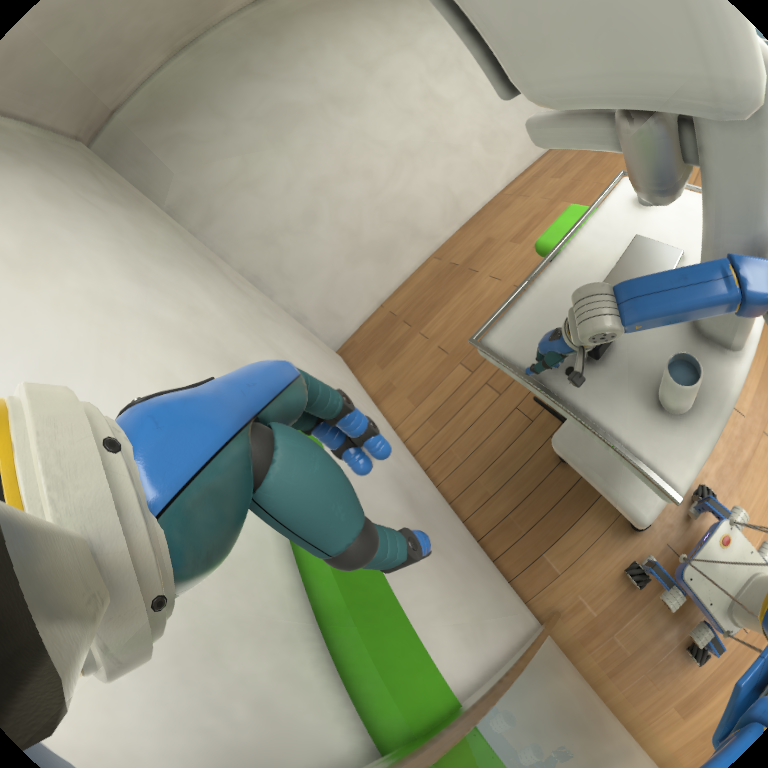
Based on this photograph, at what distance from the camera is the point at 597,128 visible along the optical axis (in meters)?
0.299

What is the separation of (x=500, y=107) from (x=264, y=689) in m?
4.010

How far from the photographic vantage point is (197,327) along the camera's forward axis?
2.695 feet

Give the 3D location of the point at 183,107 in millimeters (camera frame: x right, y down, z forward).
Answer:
(-1464, -2019, 1272)

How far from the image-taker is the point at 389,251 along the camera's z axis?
8.652 feet

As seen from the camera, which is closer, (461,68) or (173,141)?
(173,141)

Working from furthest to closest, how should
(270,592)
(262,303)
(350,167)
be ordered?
(350,167) > (262,303) > (270,592)

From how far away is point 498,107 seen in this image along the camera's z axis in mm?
2166

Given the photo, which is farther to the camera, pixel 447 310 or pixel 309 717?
pixel 447 310

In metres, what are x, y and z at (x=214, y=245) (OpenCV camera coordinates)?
(-1.304, -1.066, 1.982)

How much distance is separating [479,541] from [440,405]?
847 millimetres

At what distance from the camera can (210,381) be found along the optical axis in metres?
0.090

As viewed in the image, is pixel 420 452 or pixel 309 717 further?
pixel 420 452

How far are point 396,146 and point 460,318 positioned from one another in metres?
1.628

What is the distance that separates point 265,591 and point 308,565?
3.58 inches

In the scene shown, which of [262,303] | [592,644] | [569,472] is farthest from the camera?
[262,303]

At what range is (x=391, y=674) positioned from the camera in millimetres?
270

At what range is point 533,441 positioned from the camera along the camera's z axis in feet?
4.569

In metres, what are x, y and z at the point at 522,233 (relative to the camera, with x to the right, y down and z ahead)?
(1.146, -1.246, 2.189)

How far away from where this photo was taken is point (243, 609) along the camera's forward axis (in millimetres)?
284

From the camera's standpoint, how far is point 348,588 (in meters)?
0.378

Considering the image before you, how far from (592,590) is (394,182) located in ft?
10.020

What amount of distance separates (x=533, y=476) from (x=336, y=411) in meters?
1.418
